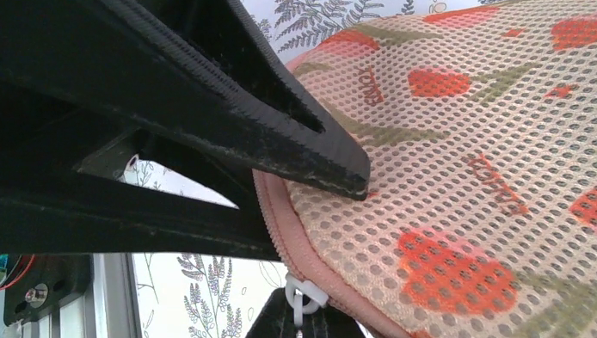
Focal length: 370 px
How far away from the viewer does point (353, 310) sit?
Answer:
Roughly 68 mm.
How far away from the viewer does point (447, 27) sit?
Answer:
Roughly 138 mm.
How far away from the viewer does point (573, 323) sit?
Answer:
Roughly 63 mm.
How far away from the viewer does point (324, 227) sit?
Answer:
Roughly 78 mm.
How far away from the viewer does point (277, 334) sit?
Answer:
Roughly 67 mm.
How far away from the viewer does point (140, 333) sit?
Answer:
Roughly 220 mm.
